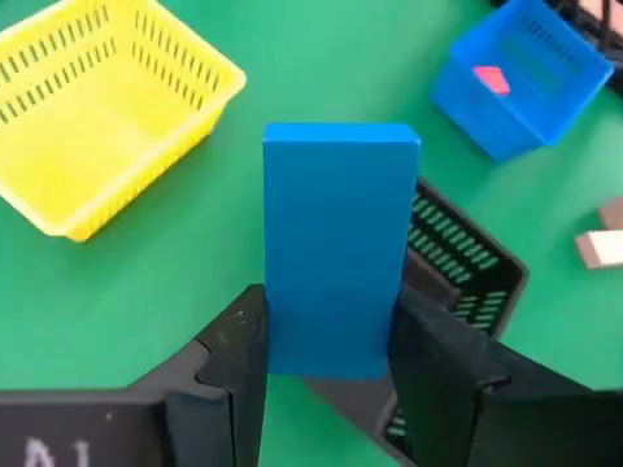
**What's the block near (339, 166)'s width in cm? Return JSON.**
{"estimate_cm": 3.0}

